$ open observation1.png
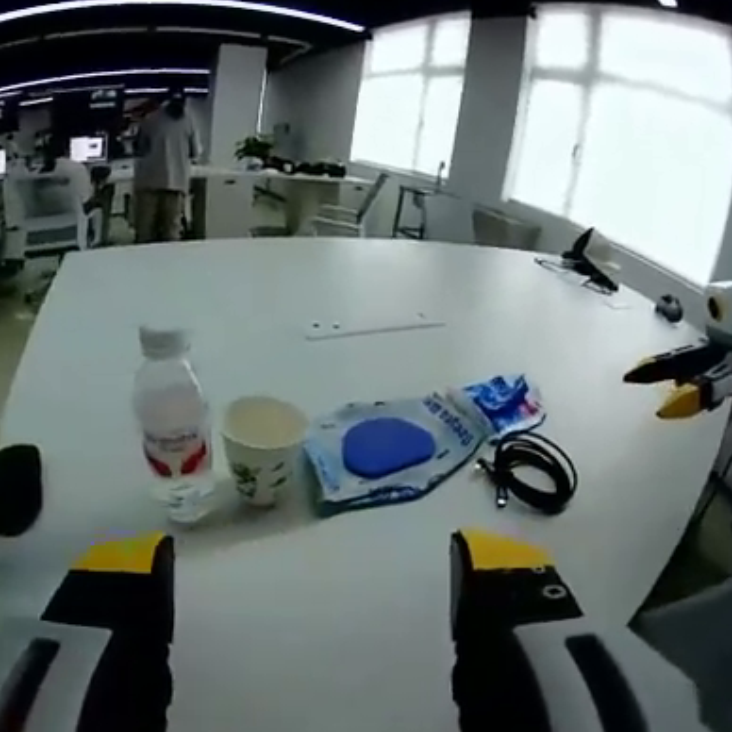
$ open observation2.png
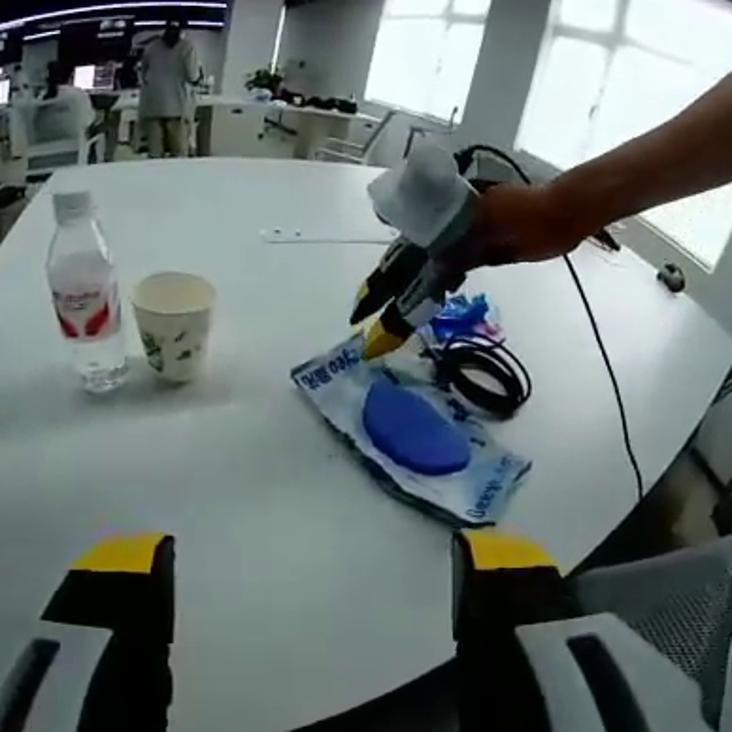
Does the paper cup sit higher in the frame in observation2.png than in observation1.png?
yes
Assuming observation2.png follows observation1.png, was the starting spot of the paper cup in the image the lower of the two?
yes
